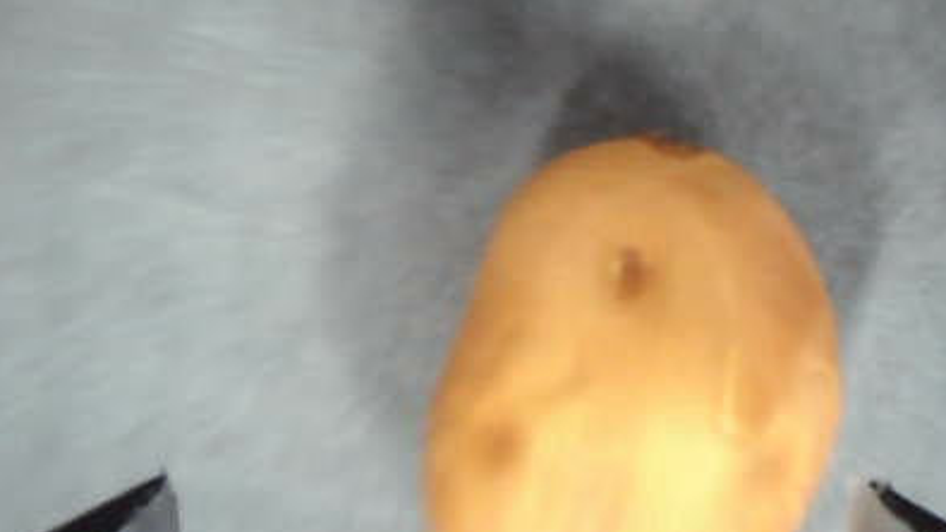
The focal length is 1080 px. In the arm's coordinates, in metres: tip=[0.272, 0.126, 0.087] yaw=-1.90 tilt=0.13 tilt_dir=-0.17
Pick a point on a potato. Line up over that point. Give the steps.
Potato: pixel (635, 410)
Going straight down, the gripper lands at: (534, 423)
Offset right in the picture ~ 0.015 m
Offset up in the picture ~ 0.004 m
Picture right, in the arm's axes = (cos(yaw), sin(yaw)) = (cos(-1.90), sin(-1.90)) = (-0.323, -0.946)
Picture up, in the arm's axes = (-sin(yaw), cos(yaw)) = (0.946, -0.323)
Move = offset right * picture right + offset up * picture up = 0.015 * (-0.323, -0.946) + 0.004 * (0.946, -0.323) = (-0.001, -0.015) m
New position = tip + move = (0.272, 0.126) + (-0.001, -0.015) = (0.271, 0.111) m
Distance to move = sqrt((-0.001)**2 + (-0.015)**2) = 0.015 m
Lined up before moving (within 0.02 m)? 0.015 < 0.02, so yes
